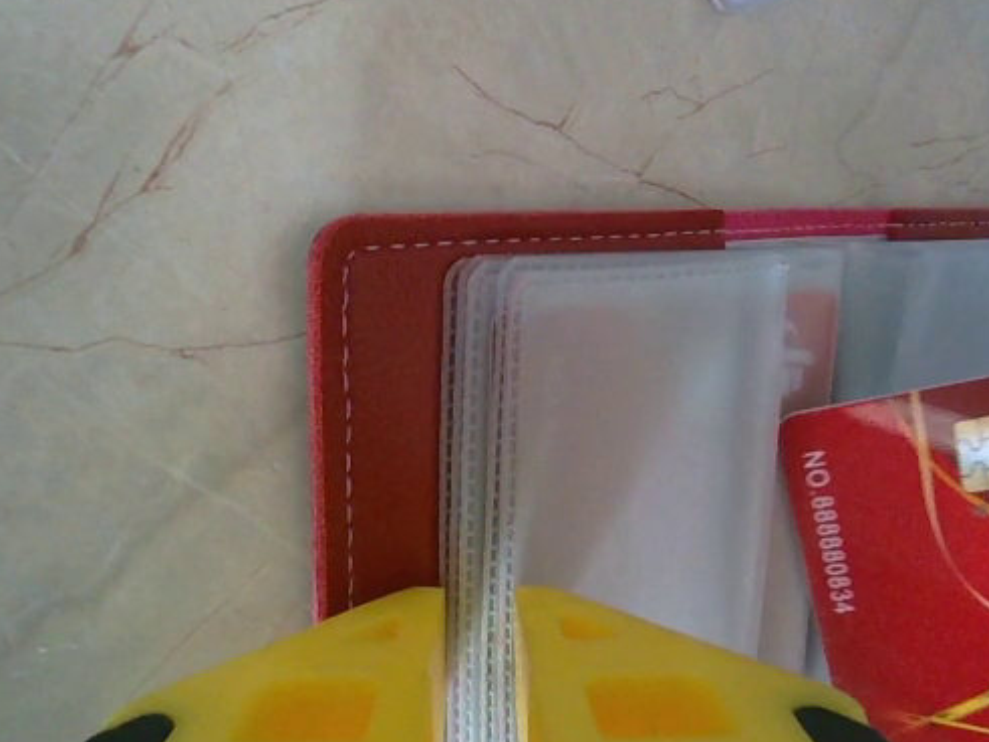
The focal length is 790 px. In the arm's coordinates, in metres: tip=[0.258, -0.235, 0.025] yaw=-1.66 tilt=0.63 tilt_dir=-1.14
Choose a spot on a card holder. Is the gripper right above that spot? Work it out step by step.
Card holder: pixel (379, 428)
Going straight down, the gripper lands at: (478, 628)
Error right in the picture ≈ -0.010 m
Error up in the picture ≈ 0.025 m
Picture right, in the arm's axes = (cos(yaw), sin(yaw)) = (cos(-1.66), sin(-1.66)) = (-0.089, -0.996)
Picture up, in the arm's axes = (-sin(yaw), cos(yaw)) = (0.996, -0.089)
Move = error right · picture right + error up · picture up = -0.010 · (-0.089, -0.996) + 0.025 · (0.996, -0.089) = (0.026, 0.008) m
Target = tip + move = (0.258, -0.235) + (0.026, 0.008) = (0.284, -0.227) m
Distance to move = √(0.026² + 0.008²) = 0.027 m
Lined up (within 0.02 m)? 0.027 ≥ 0.02, so no
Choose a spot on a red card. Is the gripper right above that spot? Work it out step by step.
Red card: pixel (967, 589)
Going straight down, the gripper lands at: (478, 628)
Error right in the picture ≈ 0.061 m
Error up in the picture ≈ -0.002 m
Picture right, in the arm's axes = (cos(yaw), sin(yaw)) = (cos(-1.66), sin(-1.66)) = (-0.089, -0.996)
Picture up, in the arm's axes = (-sin(yaw), cos(yaw)) = (0.996, -0.089)
Move = error right · picture right + error up · picture up = 0.061 · (-0.089, -0.996) + (-0.002) · (0.996, -0.089) = (-0.007, -0.061) m
Target = tip + move = (0.258, -0.235) + (-0.007, -0.061) = (0.251, -0.296) m
Distance to move = √((-0.007)² + (-0.061)²) = 0.061 m
Lined up (within 0.02 m)? 0.061 ≥ 0.02, so no
